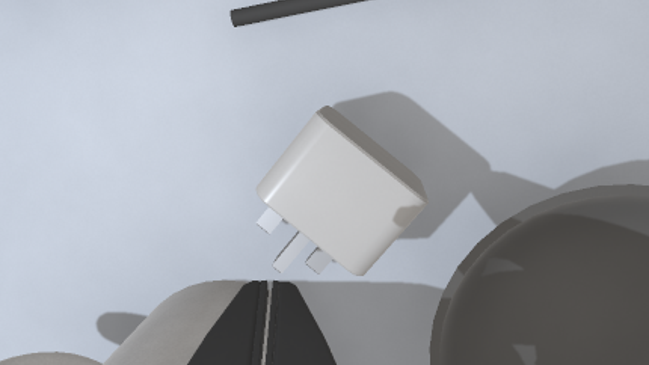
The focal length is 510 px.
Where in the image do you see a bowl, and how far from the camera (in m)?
[618, 314], 0.177 m

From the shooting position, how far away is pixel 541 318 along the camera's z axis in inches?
7.10

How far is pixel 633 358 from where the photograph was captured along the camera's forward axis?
0.180 meters

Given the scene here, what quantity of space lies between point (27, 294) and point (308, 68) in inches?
5.72

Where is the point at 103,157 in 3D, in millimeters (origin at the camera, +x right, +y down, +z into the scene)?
(-83, -9, 189)

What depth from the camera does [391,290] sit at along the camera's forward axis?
0.617ft

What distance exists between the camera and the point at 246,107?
0.588ft

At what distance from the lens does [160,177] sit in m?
0.188

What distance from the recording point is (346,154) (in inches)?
5.58

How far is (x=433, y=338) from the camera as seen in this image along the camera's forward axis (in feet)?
0.527

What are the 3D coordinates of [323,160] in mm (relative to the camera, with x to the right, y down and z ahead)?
(0, -6, 143)

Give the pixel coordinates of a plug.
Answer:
(338, 195)

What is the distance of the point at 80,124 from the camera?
0.187 meters
